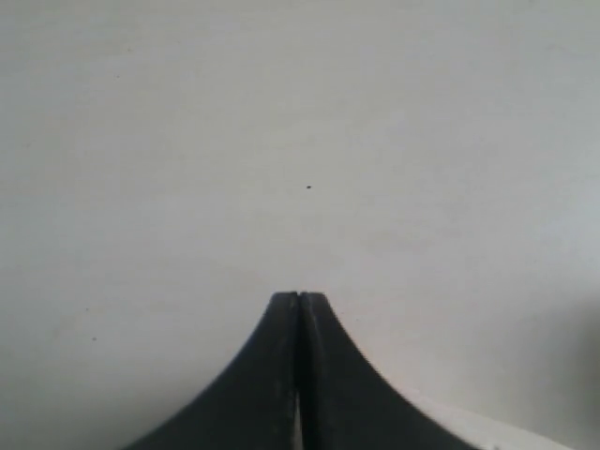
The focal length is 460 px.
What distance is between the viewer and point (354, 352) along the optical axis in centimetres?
8.8

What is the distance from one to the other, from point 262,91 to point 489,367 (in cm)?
15.2

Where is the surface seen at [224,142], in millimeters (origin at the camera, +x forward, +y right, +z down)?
(199, -32, -26)

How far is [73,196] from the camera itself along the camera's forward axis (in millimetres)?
188

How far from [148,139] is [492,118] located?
0.509 feet

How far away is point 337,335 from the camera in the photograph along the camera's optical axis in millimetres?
93

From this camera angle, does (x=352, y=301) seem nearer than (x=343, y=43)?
Yes

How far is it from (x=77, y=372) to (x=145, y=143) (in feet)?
0.304

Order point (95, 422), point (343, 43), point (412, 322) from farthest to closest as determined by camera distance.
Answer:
point (343, 43) > point (412, 322) > point (95, 422)

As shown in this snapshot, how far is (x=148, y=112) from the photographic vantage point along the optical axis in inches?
7.80

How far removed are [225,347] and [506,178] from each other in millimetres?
143

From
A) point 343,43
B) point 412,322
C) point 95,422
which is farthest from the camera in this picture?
point 343,43

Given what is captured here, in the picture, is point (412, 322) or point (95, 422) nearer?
point (95, 422)

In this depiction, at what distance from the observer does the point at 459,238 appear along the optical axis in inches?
7.95

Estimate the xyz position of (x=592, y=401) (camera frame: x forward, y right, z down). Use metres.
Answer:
(0.193, 0.123, 0.082)

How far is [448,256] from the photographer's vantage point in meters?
0.200

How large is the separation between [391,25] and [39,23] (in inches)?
6.17

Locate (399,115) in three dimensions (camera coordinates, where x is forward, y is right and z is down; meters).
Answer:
(0.211, 0.046, -0.040)

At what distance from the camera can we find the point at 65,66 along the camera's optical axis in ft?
0.651

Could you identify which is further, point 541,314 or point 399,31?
point 399,31

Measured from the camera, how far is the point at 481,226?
0.204m

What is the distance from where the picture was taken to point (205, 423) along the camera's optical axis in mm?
63

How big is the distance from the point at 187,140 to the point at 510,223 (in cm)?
14.6
